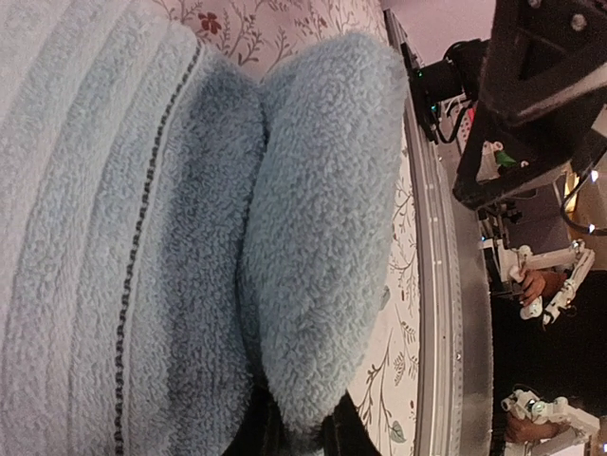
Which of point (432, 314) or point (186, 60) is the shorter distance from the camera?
Point (186, 60)
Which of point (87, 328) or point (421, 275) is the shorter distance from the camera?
Point (87, 328)
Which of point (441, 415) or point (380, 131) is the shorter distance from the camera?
Point (380, 131)
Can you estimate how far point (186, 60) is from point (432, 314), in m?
0.298 m
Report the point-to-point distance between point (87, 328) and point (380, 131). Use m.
0.087 m
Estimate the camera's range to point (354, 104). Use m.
0.079 m
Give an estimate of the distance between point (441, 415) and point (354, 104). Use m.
0.323 m
